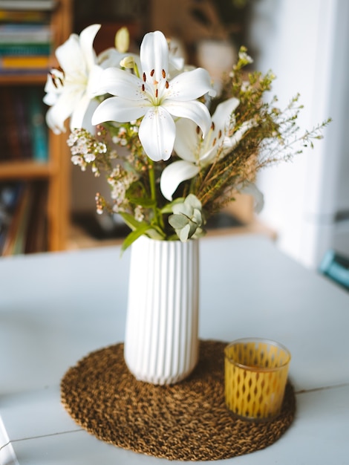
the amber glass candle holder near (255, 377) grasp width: 8 cm
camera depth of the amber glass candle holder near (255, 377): 127 cm
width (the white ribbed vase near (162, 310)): 9 cm
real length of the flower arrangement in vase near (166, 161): 43 cm
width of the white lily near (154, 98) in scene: 14 cm
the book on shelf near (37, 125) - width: 4 cm
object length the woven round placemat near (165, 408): 30 cm
